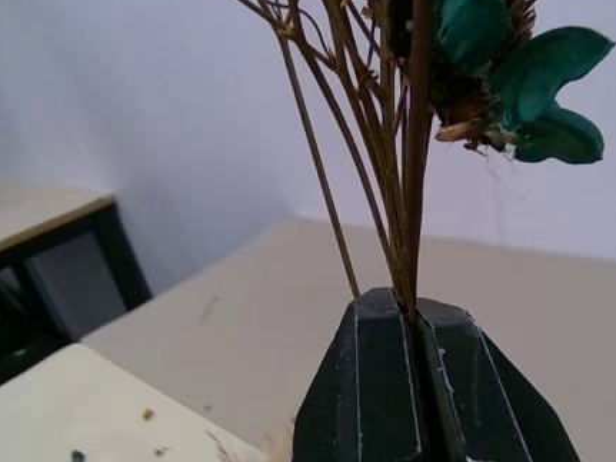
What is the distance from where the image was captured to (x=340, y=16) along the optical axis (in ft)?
0.30

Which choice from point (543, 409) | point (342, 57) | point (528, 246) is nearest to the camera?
point (543, 409)

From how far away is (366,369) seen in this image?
0.07m

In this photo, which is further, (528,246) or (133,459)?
(528,246)

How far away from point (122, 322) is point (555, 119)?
75.6 centimetres

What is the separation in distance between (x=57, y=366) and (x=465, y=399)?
0.74 metres

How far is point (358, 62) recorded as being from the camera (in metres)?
0.09

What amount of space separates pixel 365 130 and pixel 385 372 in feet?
0.14

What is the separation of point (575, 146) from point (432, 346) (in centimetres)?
4.6

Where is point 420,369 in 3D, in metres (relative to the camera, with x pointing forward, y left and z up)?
(0.073, -0.015, -0.018)

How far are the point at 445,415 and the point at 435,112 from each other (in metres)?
0.05

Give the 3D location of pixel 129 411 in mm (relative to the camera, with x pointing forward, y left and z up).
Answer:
(578, 180, -183)

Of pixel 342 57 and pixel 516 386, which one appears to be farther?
pixel 342 57

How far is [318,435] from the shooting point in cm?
6.3

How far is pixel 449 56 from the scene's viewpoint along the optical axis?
89 mm

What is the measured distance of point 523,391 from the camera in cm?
6.6

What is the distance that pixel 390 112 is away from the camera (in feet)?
0.30

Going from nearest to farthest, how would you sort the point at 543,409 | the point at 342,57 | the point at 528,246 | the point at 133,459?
the point at 543,409 < the point at 342,57 < the point at 133,459 < the point at 528,246

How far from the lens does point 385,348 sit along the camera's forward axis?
0.07 meters

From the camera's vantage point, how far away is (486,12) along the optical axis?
0.09 meters

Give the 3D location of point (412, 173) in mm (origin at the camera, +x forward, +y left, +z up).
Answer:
(91, -17, 9)

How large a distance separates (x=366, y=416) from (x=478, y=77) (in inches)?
2.29
